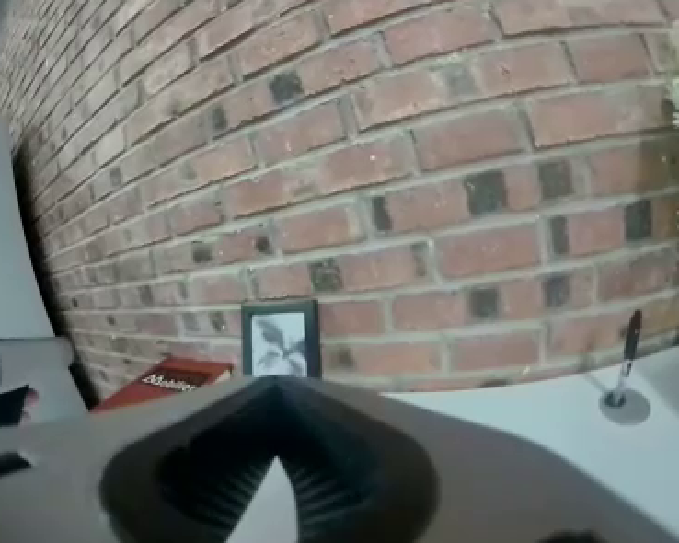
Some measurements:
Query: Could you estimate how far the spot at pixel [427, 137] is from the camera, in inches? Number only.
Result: 10.4
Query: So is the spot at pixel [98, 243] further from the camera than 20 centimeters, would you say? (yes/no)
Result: yes
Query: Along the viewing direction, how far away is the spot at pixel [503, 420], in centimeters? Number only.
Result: 27.1
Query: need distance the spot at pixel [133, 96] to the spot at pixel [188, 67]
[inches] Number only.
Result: 5.2
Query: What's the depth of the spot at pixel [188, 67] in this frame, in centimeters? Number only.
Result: 29.0
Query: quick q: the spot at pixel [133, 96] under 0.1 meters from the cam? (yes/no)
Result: no
